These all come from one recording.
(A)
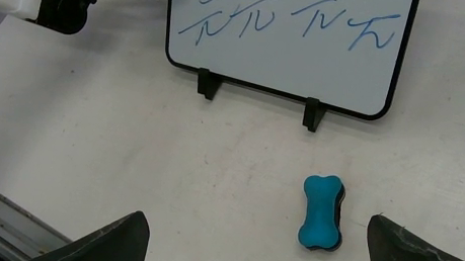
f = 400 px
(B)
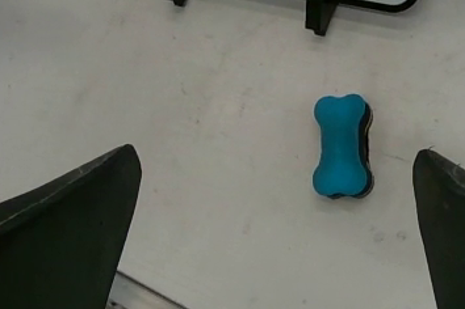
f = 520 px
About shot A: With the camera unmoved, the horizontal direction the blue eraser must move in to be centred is left.
